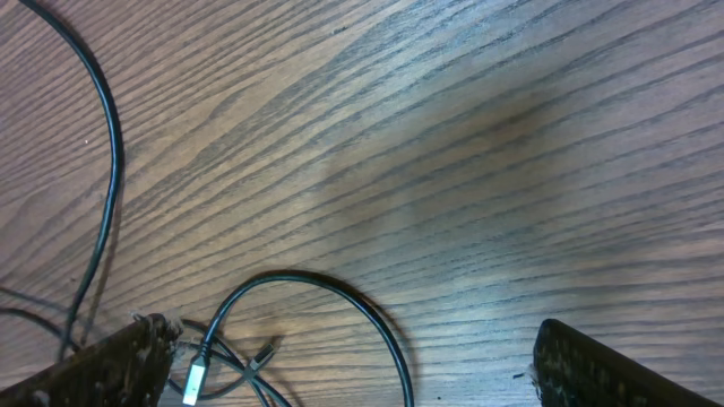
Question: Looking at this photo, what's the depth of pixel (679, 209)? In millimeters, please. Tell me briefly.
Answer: Pixel (679, 209) lies at roughly 138 millimeters from the camera.

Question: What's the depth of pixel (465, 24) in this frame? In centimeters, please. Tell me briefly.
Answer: In this image, the depth of pixel (465, 24) is roughly 14.1 centimeters.

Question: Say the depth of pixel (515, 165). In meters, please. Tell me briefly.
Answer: From the viewpoint of this photo, pixel (515, 165) is 0.151 meters away.

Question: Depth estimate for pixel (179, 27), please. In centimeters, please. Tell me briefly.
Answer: Pixel (179, 27) is at a depth of 17.6 centimeters.

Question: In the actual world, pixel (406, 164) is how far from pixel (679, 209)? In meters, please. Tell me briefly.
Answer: The segment joining pixel (406, 164) and pixel (679, 209) has a length of 0.106 meters.

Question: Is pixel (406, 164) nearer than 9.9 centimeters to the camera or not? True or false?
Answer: false

